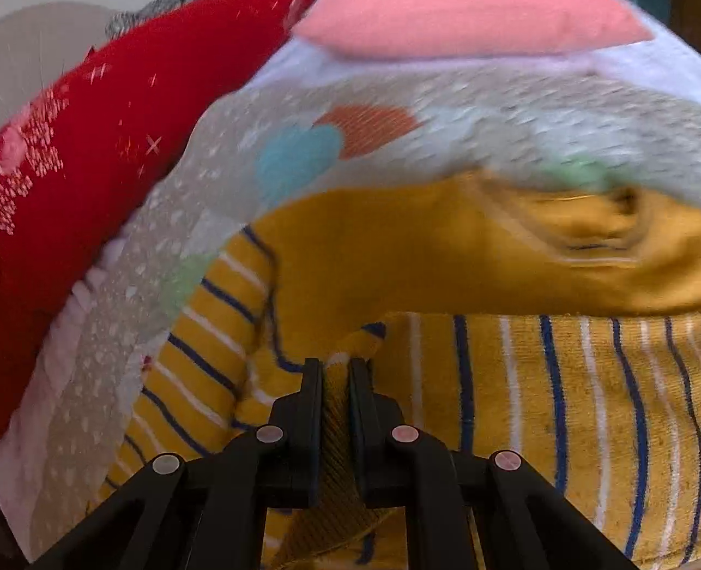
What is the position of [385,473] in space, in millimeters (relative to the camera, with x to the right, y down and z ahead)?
(9, 45, 72)

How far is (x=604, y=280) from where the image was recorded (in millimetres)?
149

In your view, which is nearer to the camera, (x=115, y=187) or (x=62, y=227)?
(x=62, y=227)

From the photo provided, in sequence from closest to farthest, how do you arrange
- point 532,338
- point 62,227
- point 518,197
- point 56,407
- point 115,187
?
point 532,338 → point 518,197 → point 56,407 → point 62,227 → point 115,187

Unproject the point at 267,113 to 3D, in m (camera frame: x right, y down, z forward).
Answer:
(-0.095, -0.201, 0.346)

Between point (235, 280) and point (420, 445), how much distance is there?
0.163m

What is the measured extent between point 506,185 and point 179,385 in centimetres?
24.9

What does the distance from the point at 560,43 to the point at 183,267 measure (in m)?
0.463

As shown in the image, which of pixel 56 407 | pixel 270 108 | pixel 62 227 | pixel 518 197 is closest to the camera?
pixel 518 197

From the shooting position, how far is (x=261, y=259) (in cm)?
21.2

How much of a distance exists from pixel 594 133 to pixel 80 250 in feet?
1.762

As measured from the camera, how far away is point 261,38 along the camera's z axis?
477 millimetres

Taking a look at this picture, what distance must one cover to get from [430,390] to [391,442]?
0.054m

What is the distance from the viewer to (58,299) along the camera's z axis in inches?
11.51

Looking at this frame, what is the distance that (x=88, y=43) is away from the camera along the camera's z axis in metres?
0.757

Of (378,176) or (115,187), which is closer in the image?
(378,176)

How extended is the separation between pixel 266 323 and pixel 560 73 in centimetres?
38.8

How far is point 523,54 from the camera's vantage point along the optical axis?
0.284 meters

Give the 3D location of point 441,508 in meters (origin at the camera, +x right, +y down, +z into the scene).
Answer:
(0.019, 0.044, 0.054)

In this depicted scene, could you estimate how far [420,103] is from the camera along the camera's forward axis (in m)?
0.280

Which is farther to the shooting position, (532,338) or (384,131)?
(384,131)

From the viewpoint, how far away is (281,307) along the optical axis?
20.8 cm

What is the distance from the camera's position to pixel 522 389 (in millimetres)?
116
